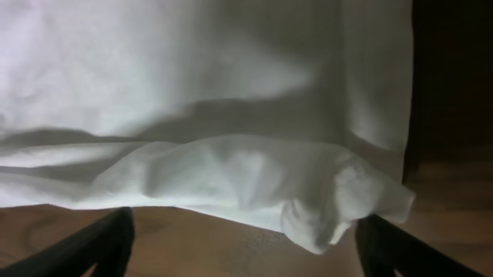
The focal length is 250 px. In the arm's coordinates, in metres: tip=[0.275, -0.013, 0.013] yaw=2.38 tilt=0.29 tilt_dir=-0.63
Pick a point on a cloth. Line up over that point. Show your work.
Cloth: at (206, 106)
Where the gripper would land: (255, 197)
Offset right in the picture ≈ -0.025 m
Offset up in the picture ≈ 0.037 m
Picture right, in the arm's axes = (cos(yaw), sin(yaw)) = (cos(2.38), sin(2.38)) = (-0.724, 0.690)
Picture up, in the arm's axes = (-sin(yaw), cos(yaw)) = (-0.690, -0.724)
Move = offset right * picture right + offset up * picture up = -0.025 * (-0.724, 0.690) + 0.037 * (-0.690, -0.724) = (-0.007, -0.044) m
New position = tip + move = (0.275, -0.013) + (-0.007, -0.044) = (0.268, -0.057) m
Length of the move = sqrt((-0.007)^2 + (-0.044)^2) = 0.045 m
Already lined up (within 0.02 m)? 0.045 >= 0.02, so no
